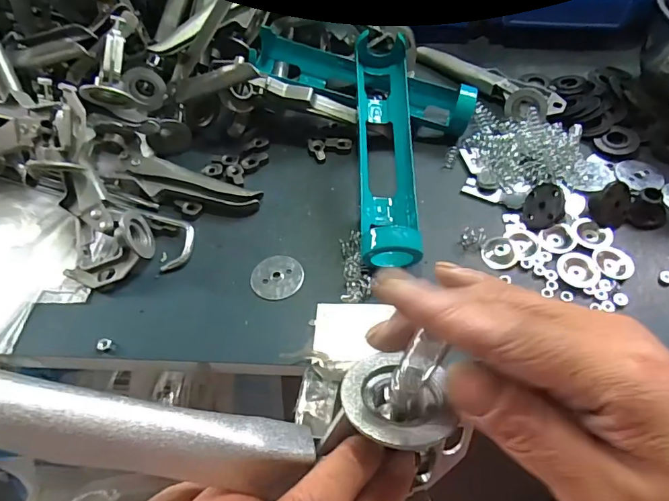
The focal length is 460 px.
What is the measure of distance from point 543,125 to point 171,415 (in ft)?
1.55

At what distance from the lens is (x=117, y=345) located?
1.304ft

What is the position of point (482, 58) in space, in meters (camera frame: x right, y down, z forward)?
(0.205, -0.266, 0.619)

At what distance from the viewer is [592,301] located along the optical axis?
1.262 feet

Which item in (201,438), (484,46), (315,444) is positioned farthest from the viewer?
(484,46)

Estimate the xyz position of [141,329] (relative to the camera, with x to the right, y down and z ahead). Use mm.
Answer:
(-165, 68, 406)

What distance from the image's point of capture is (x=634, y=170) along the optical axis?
46.8 cm

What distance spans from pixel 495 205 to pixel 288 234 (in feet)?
0.69

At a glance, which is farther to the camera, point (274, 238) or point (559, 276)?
point (274, 238)

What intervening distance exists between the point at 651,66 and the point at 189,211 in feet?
1.77

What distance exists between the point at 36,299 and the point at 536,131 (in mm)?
511

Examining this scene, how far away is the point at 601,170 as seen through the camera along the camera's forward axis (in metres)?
0.47

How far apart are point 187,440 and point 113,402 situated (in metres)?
0.03

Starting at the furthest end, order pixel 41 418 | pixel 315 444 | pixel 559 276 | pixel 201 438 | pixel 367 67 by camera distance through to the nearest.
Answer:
pixel 367 67 → pixel 559 276 → pixel 315 444 → pixel 201 438 → pixel 41 418

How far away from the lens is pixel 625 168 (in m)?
0.47

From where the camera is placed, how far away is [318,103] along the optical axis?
1.620ft

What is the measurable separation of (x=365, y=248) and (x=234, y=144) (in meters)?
0.23

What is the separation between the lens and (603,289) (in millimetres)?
385

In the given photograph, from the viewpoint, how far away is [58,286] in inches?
16.97

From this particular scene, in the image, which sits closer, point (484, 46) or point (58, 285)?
point (58, 285)

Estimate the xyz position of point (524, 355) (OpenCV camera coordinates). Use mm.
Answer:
(52, 29, 121)

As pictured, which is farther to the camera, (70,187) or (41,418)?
(70,187)

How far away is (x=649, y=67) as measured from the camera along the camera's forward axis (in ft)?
1.67
